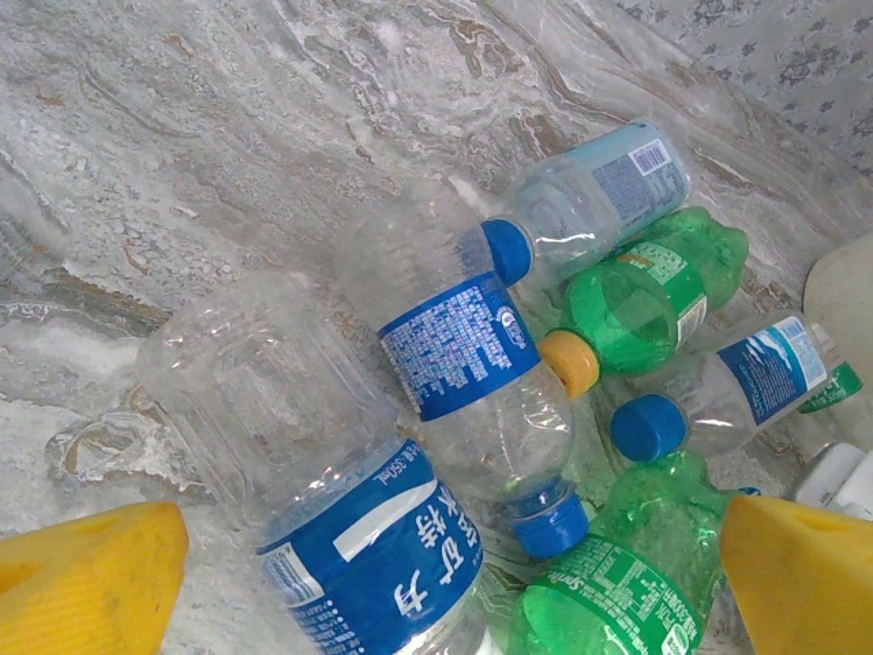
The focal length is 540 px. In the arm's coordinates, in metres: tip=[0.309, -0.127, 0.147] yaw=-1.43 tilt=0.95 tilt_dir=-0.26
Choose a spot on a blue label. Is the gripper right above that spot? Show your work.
Blue label: at (383, 562)
Going straight down, the gripper lands at: (332, 540)
Offset right in the picture ≈ 0.014 m
Offset up in the picture ≈ -0.006 m
Picture right, in the arm's axes = (cos(yaw), sin(yaw)) = (cos(-1.43), sin(-1.43)) = (0.140, -0.990)
Picture up, in the arm's axes = (-sin(yaw), cos(yaw)) = (0.990, 0.140)
Move = offset right * picture right + offset up * picture up = 0.014 * (0.140, -0.990) + (-0.006) * (0.990, 0.140) = (-0.004, -0.015) m
Goal = tip + move = (0.309, -0.127) + (-0.004, -0.015) = (0.305, -0.142) m
Distance to move = sqrt((-0.004)^2 + (-0.015)^2) = 0.016 m
Lined up (within 0.02 m)? 0.016 < 0.02, so yes
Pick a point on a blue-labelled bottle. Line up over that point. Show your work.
Blue-labelled bottle: at (419, 279)
Going straight down, the gripper lands at: (332, 540)
Offset right in the picture ≈ 0.026 m
Offset up in the picture ≈ 0.090 m
Picture right, in the arm's axes = (cos(yaw), sin(yaw)) = (cos(-1.43), sin(-1.43)) = (0.140, -0.990)
Picture up, in the arm's axes = (-sin(yaw), cos(yaw)) = (0.990, 0.140)
Move = offset right * picture right + offset up * picture up = 0.026 * (0.140, -0.990) + 0.090 * (0.990, 0.140) = (0.093, -0.013) m
Goal = tip + move = (0.309, -0.127) + (0.093, -0.013) = (0.402, -0.140) m
Distance to move = sqrt(0.093^2 + (-0.013)^2) = 0.094 m
Lined up before the move (within 0.02 m)? 0.094 >= 0.02, so no
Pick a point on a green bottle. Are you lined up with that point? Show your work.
Green bottle: at (632, 307)
Going straight down, the gripper lands at: (332, 540)
Offset right in the picture ≈ 0.135 m
Offset up in the picture ≈ 0.102 m
Picture right, in the arm's axes = (cos(yaw), sin(yaw)) = (cos(-1.43), sin(-1.43)) = (0.140, -0.990)
Picture up, in the arm's axes = (-sin(yaw), cos(yaw)) = (0.990, 0.140)
Move = offset right * picture right + offset up * picture up = 0.135 * (0.140, -0.990) + 0.102 * (0.990, 0.140) = (0.120, -0.119) m
Goal = tip + move = (0.309, -0.127) + (0.120, -0.119) = (0.429, -0.246) m
Distance to move = sqrt(0.120^2 + (-0.119)^2) = 0.169 m
Lined up (within 0.02 m)? 0.169 >= 0.02, so no
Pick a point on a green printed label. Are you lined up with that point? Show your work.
Green printed label: at (617, 586)
Going straight down, the gripper lands at: (332, 540)
Offset right in the picture ≈ 0.109 m
Offset up in the picture ≈ -0.014 m
Picture right, in the arm's axes = (cos(yaw), sin(yaw)) = (cos(-1.43), sin(-1.43)) = (0.140, -0.990)
Picture up, in the arm's axes = (-sin(yaw), cos(yaw)) = (0.990, 0.140)
Move = offset right * picture right + offset up * picture up = 0.109 * (0.140, -0.990) + (-0.014) * (0.990, 0.140) = (0.001, -0.110) m
Goal = tip + move = (0.309, -0.127) + (0.001, -0.110) = (0.310, -0.237) m
Distance to move = sqrt(0.001^2 + (-0.110)^2) = 0.110 m
Lined up (within 0.02 m)? 0.110 >= 0.02, so no
